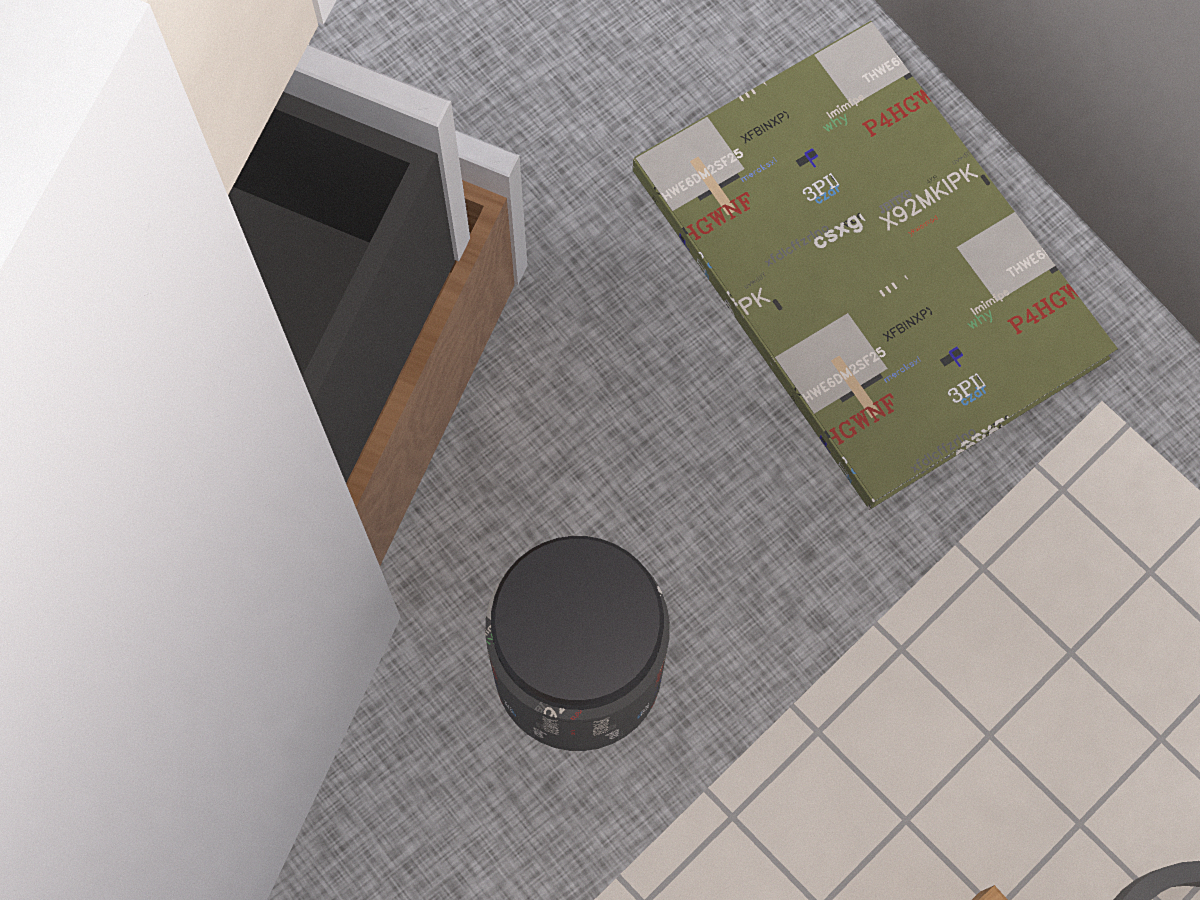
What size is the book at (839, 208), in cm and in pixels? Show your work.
Actual size ≈ 22.4 cm
Opposite edges: (755, 87), (994, 430)
Size in pixels = √((994 − 755)² + (430 − 87)²) = 418 px
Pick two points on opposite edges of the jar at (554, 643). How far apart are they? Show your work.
Actual size ≈ 8.1 cm
Opposite edges: (486, 643), (668, 643)
Size in pixels = 668 − 486 = 182 px
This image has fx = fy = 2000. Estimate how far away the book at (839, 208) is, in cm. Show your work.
Depth = focal length × actual size ÷ size in pixels = 2000 × 22.4 ÷ 418 = 107.2 cm
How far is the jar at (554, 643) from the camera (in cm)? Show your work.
Depth = focal length × actual size ÷ size in pixels = 2000 × 8.1 ÷ 182 = 89.0 cm
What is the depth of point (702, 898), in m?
0.957
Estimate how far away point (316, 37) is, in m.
1.092
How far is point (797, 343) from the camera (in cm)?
102.5
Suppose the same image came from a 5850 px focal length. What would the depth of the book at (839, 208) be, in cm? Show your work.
Depth = focal length × actual size ÷ size in pixels = 5850 × 22.4 ÷ 418 = 313.5 cm
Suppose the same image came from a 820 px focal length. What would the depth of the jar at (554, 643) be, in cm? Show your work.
Depth = focal length × actual size ÷ size in pixels = 820 × 8.1 ÷ 182 = 36.5 cm
